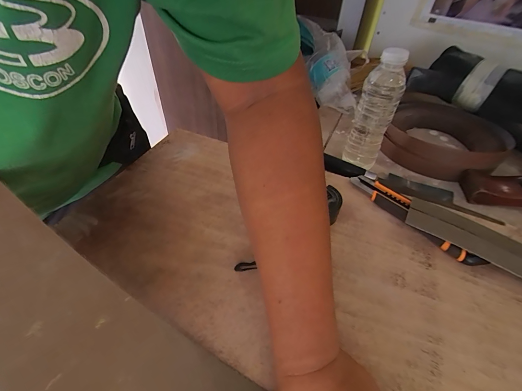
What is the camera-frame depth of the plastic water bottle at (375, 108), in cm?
40.5
